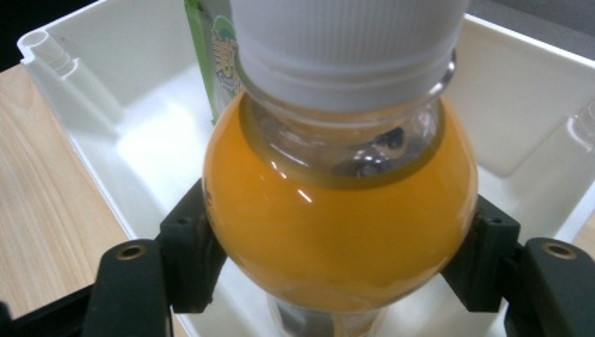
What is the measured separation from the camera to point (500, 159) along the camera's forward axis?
0.622 feet

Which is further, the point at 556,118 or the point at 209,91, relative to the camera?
the point at 209,91

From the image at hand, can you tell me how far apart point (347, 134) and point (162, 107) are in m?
0.243

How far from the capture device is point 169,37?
256 mm

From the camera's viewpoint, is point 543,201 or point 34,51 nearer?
point 543,201

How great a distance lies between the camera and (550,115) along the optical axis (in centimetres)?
15.6

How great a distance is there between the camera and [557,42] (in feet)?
3.961

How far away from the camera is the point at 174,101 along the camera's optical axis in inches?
10.46

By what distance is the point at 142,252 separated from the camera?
66 mm

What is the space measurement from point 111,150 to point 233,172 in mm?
214

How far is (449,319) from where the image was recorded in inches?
6.23

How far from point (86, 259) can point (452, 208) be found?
220 mm

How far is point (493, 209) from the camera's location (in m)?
0.075

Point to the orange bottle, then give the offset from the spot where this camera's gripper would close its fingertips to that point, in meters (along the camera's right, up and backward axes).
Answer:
[340, 211], offset (0.000, -0.002, 0.053)

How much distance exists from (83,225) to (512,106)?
281mm

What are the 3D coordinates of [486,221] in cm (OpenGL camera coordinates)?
(4.4, -1.2, -7.0)

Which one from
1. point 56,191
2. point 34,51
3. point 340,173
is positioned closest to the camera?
point 340,173

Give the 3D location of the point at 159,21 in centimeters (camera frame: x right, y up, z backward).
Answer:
(-11.1, 11.9, -24.5)
